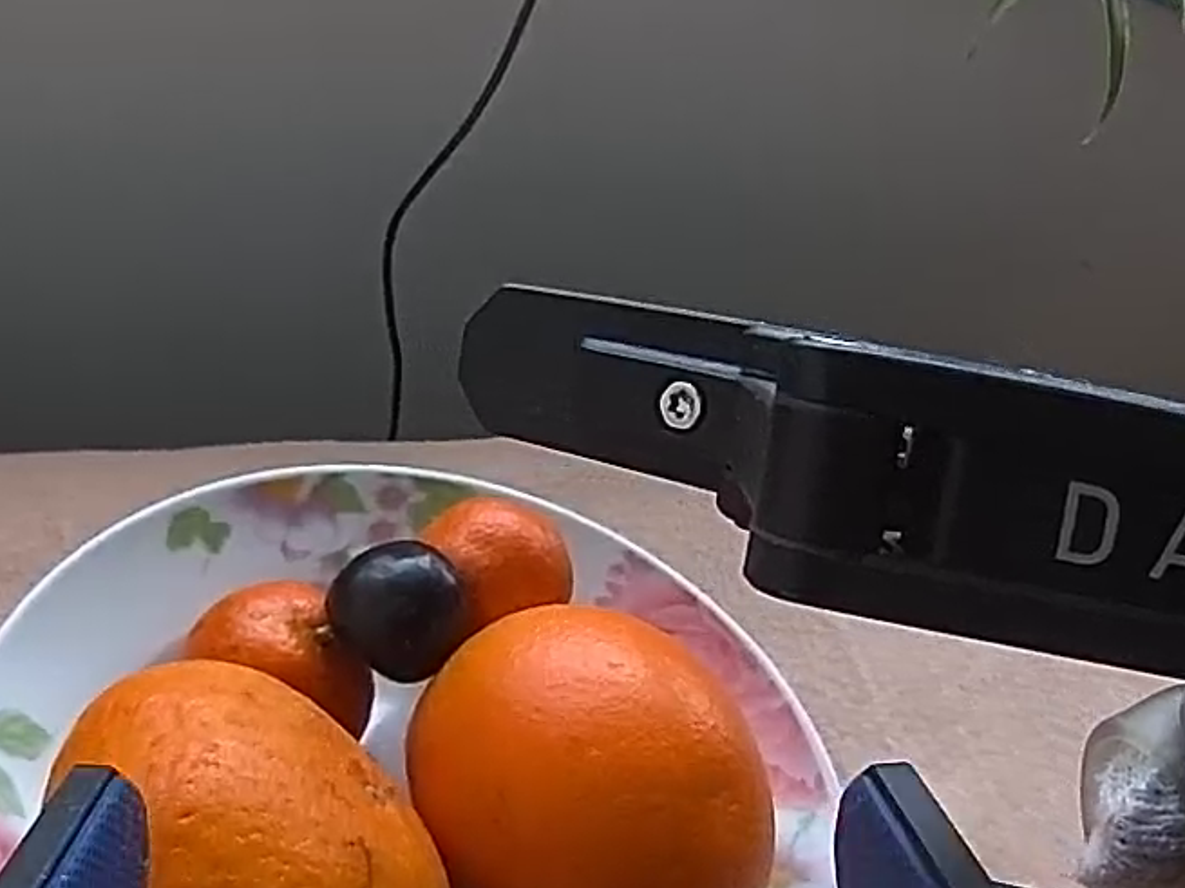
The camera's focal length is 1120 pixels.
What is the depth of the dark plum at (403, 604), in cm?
21.6
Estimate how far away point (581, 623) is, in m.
0.203
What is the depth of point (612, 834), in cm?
17.5
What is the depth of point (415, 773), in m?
0.199
